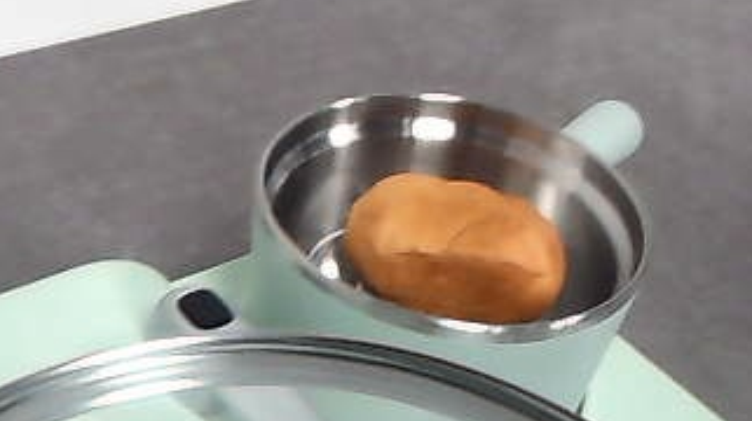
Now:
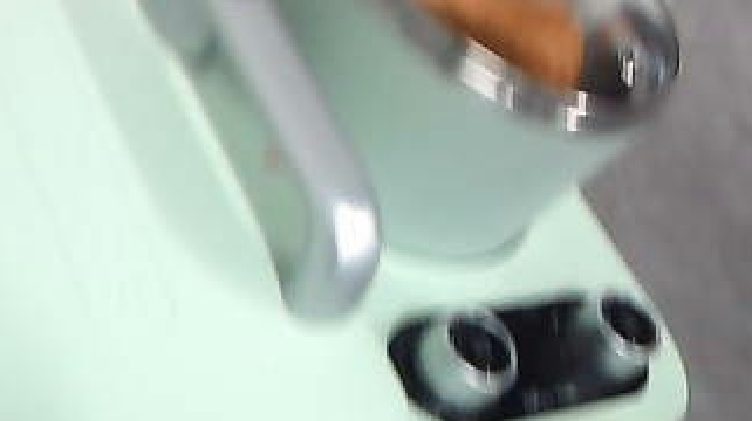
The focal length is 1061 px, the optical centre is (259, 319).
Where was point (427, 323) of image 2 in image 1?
out of view
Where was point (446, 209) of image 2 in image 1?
out of view
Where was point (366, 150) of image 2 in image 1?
[387, 413]
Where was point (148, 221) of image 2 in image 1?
out of view
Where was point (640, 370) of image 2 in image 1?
out of view
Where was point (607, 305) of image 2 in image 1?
out of view
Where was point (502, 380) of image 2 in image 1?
out of view
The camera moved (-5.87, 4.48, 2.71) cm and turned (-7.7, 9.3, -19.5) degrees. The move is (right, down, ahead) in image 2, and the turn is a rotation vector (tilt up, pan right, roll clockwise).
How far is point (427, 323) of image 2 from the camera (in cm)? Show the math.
In image 1: out of view, so can't triangulate
Depth by eye ~ 38.3 cm
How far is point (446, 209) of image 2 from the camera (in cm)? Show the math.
In image 1: out of view, so can't triangulate
Depth by eye ~ 38.7 cm
